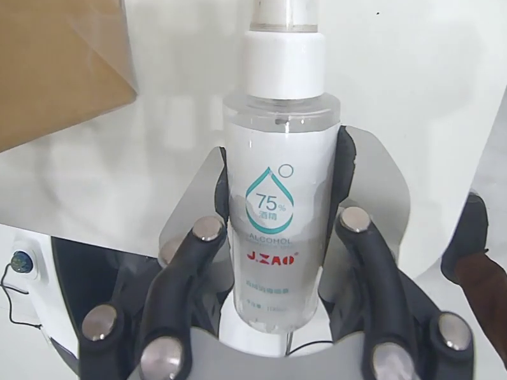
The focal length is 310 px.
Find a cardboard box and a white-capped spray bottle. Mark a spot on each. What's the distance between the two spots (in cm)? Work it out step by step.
Cardboard box: at (7, 41), depth ≈ 9.3 cm
White-capped spray bottle: at (283, 123), depth ≈ 9.4 cm
Difference across the image ≈ 9.1 cm
Depth difference = 9.4 − 9.3 = 0.1 cm
Total distance = √(difference across the image² + depth difference²) = √(9.1² + 0.1²) = 9.1 cm
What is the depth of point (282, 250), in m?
0.11
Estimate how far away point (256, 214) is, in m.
0.11
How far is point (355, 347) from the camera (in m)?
0.06
